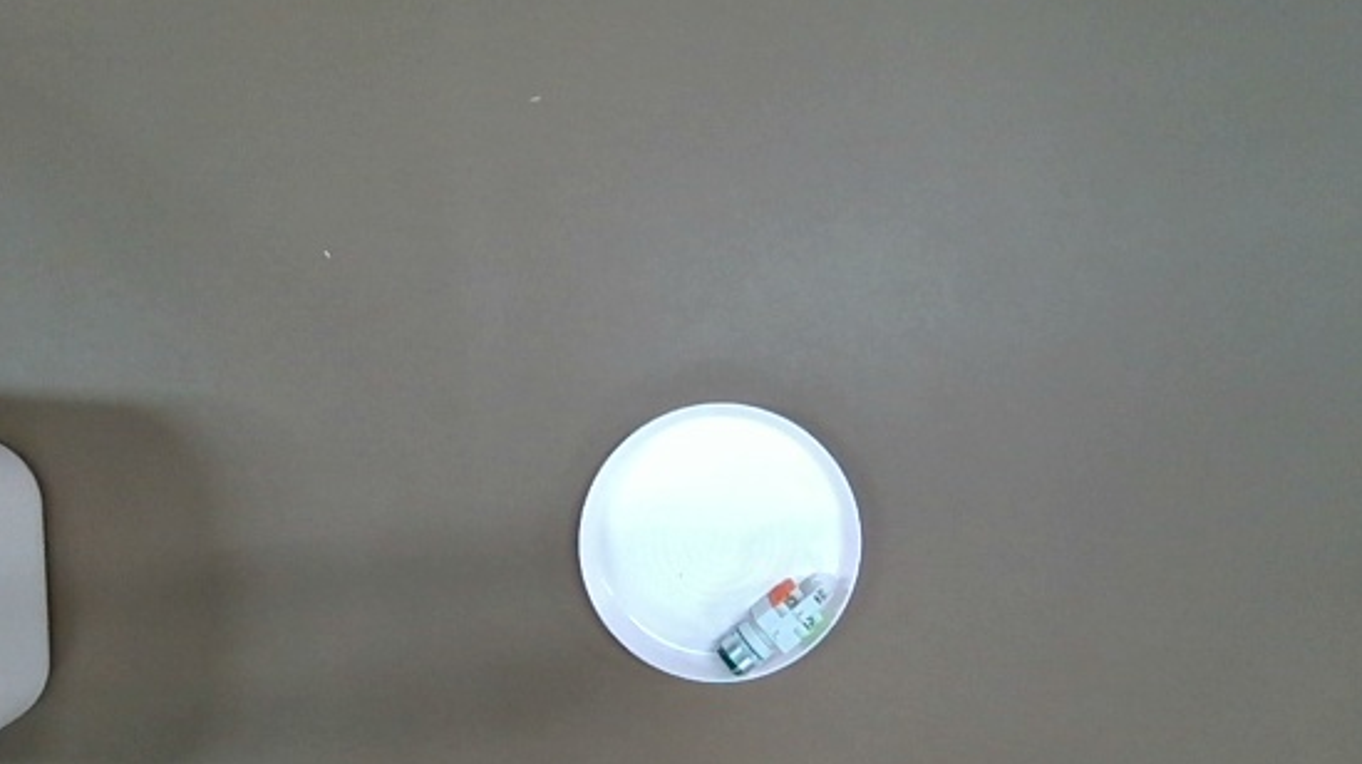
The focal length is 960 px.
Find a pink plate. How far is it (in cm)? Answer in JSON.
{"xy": [720, 544], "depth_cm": 63.8}
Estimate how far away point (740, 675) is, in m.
0.633
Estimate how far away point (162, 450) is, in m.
0.636
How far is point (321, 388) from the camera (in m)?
0.631
